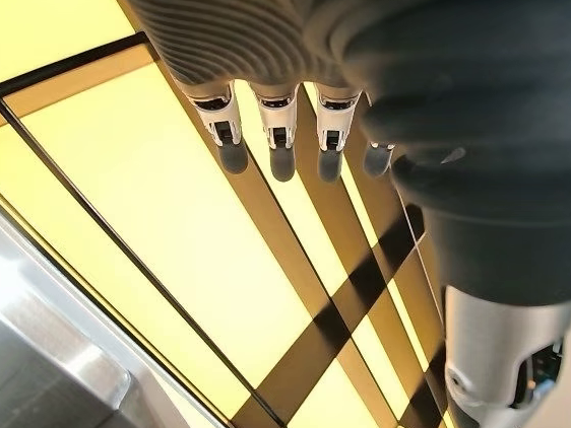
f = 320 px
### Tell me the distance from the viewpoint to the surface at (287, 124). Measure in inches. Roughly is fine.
6 in.

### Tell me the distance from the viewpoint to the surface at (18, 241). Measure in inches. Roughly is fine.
9 in.

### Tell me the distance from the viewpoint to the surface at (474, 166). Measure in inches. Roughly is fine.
2 in.

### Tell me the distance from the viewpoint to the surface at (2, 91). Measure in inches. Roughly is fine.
14 in.

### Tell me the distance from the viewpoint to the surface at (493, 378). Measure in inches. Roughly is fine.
3 in.

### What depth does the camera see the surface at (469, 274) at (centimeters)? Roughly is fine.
6 cm.

